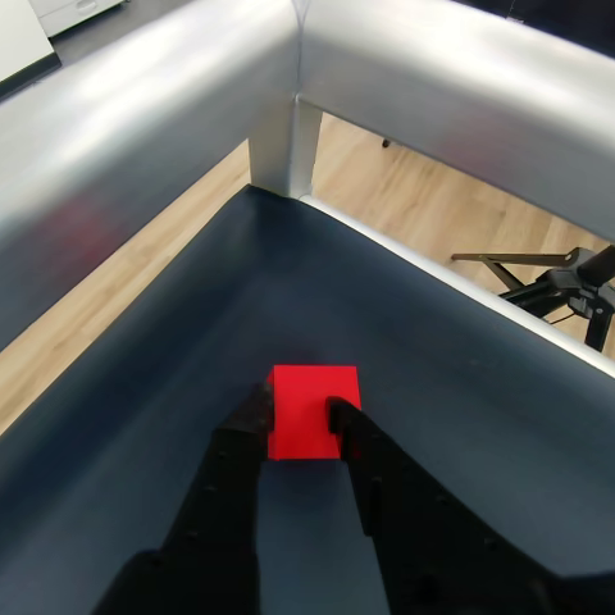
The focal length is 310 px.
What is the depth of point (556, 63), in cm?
7.8
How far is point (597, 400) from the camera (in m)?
0.132
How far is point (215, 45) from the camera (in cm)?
8.4
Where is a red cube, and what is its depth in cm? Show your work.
Pixel: (314, 408)
Endpoints: (314, 459), (315, 365)
Size in the image = √((315 − 314)² + (459 − 365)²) = 94 px
Actual size ≈ 3.2 cm
Depth = focal length × actual size ÷ size in the image = 310 × 3.2 ÷ 94 = 10.6 cm
